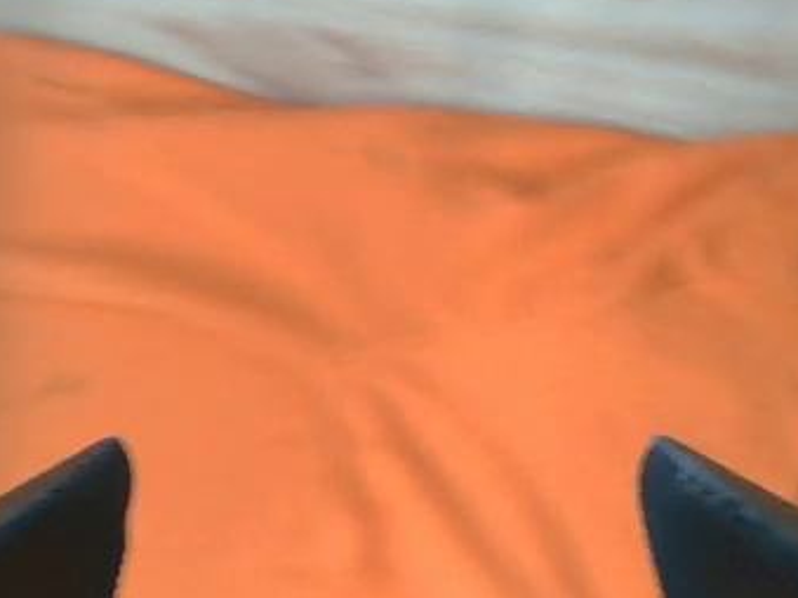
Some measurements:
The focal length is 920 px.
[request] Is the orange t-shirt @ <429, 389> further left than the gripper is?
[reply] No.
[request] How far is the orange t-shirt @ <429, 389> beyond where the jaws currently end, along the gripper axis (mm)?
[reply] 134 millimetres.
